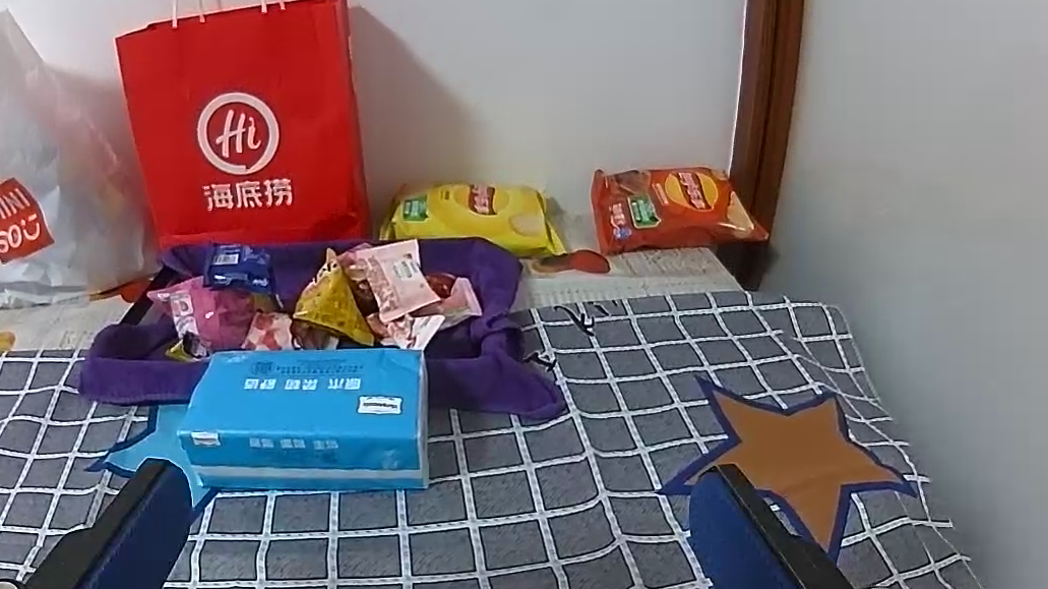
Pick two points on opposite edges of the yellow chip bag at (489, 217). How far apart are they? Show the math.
Actual size ≈ 17.6 cm
Edge pixels: (392, 204), (556, 227)
Size in pixels = √((556 - 392)² + (227 - 204)²) = 166 px
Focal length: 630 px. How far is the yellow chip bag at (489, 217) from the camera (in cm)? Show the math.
Distance from the camera = focal length × actual size / size in pixels = 630 × 17.6 / 166 = 66.8 cm
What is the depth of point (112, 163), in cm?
61.9
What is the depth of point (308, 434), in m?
0.36
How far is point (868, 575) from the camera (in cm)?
28.6
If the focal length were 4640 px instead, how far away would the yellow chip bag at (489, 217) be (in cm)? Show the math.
Distance from the camera = focal length × actual size / size in pixels = 4640 × 17.6 / 166 = 492.0 cm
